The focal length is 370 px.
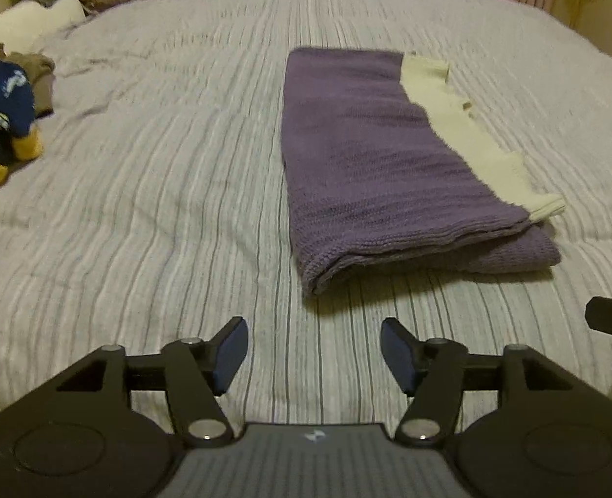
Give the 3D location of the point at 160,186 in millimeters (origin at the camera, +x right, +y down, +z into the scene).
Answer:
(-153, -64, 356)

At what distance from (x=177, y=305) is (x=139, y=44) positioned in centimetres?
73.3

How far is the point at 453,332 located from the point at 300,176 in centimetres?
19.8

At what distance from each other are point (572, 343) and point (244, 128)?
0.423 metres

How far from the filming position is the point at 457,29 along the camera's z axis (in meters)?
0.757

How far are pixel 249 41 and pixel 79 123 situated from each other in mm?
391

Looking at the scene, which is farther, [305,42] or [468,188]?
[305,42]

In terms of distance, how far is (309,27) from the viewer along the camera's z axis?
72.1 centimetres

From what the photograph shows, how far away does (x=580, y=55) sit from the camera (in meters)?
0.725

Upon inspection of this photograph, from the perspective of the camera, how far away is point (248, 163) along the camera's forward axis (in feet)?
1.250

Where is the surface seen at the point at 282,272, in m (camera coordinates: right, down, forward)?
(-0.019, 0.018, 0.287)

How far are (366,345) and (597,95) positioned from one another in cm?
80.0

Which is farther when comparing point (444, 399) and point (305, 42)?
point (305, 42)

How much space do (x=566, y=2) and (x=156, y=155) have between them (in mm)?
2225

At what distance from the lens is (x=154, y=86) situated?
0.530m

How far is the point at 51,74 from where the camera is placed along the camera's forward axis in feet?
1.695

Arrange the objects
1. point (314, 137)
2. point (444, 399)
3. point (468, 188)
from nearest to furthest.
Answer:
point (444, 399)
point (468, 188)
point (314, 137)

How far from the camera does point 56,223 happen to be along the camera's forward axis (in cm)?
32.2

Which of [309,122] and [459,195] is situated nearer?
[459,195]

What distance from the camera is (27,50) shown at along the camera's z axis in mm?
684

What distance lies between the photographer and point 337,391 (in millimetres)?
224

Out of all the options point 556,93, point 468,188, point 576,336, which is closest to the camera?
point 576,336

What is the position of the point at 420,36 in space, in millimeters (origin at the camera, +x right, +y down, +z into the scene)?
(262, -486, 701)
